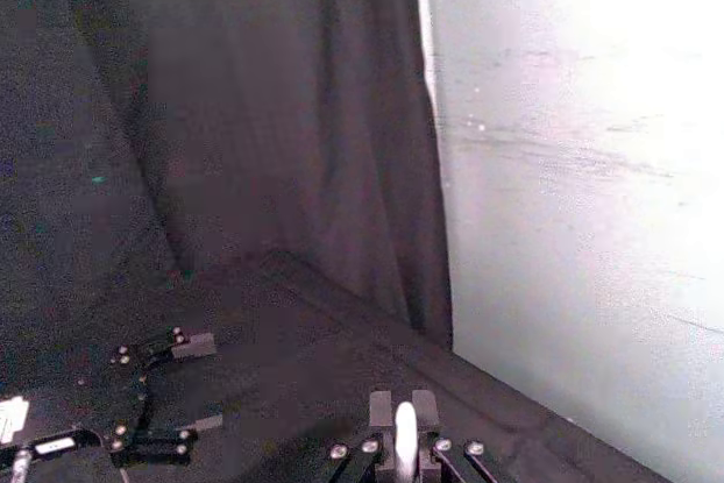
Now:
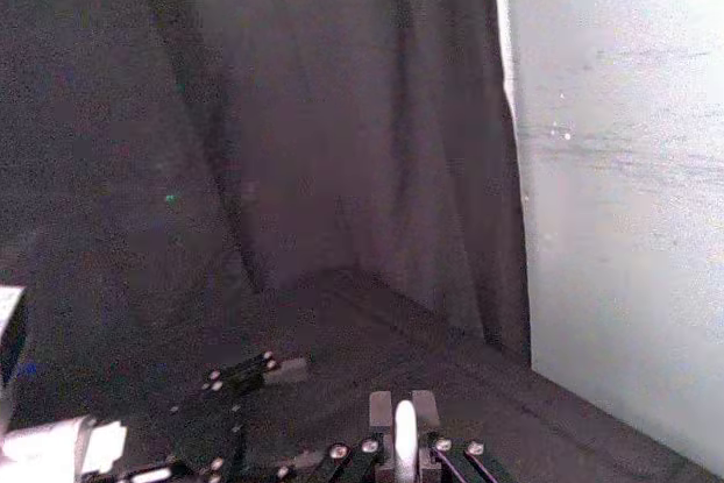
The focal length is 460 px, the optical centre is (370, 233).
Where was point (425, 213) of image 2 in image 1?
[352, 199]
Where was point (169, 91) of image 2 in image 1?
[86, 70]
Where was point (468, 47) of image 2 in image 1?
[391, 39]
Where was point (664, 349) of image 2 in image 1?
[564, 325]
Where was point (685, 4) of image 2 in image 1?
[575, 10]
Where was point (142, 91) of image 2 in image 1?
[57, 69]
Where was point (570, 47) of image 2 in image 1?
[483, 44]
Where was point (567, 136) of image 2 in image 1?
[481, 128]
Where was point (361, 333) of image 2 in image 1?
[281, 313]
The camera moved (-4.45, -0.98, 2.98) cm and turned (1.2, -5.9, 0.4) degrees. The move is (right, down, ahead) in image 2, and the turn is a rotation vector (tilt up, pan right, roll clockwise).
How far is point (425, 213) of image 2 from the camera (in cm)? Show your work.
Same point in image 1: (352, 199)
Lens distortion: small
Without the rotation = (352, 199) rotated by (-1.2, 5.9, -0.4) degrees = (399, 209)
Parallax in x = 399 - 425 = -26 px
Pixels from centre = 399 - 370 = 29 px
Depth = (focal length * move right - pixels from centre * move ahead) / parallax = (460 * (-4.45) - 29 * 2.98) / (-26) = (-2047 - 86.42) / (-26) = -2133.42 / (-26) = 82.1 cm
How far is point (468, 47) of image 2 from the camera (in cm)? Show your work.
Same point in image 1: (391, 39)
Lens distortion: small
Without the rotation = (391, 39) rotated by (-1.2, 5.9, -0.4) degrees = (437, 48)
Parallax in x = 437 - 468 = -31 px
Pixels from centre = 437 - 370 = 67 px
Depth = (focal length * move right - pixels from centre * move ahead) / parallax = (460 * (-4.45) - 67 * 2.98) / (-31) = (-2047 - 199.66) / (-31) = -2246.66 / (-31) = 72.5 cm
